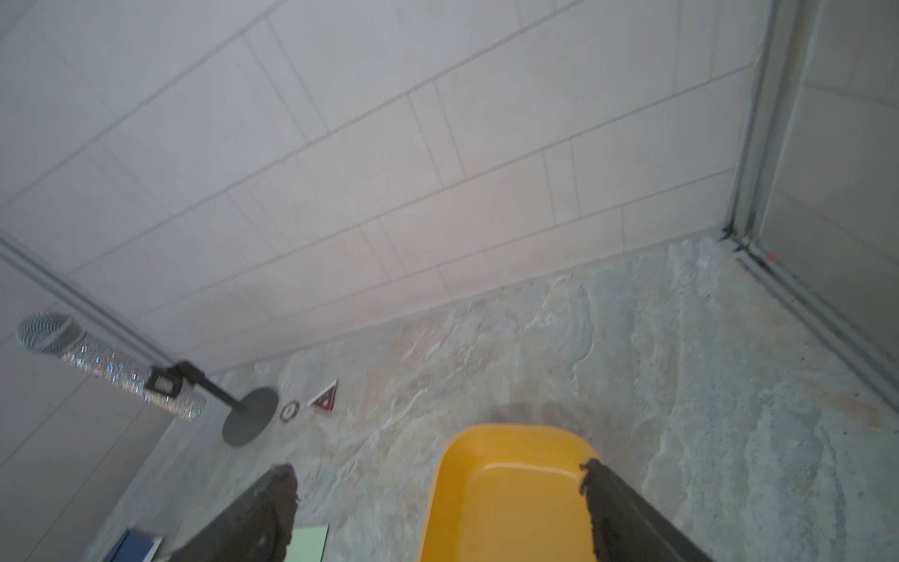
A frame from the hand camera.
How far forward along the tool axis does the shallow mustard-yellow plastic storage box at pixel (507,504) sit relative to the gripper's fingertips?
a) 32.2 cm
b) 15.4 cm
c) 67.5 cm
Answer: b
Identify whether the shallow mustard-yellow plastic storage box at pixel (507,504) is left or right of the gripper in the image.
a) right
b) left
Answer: a
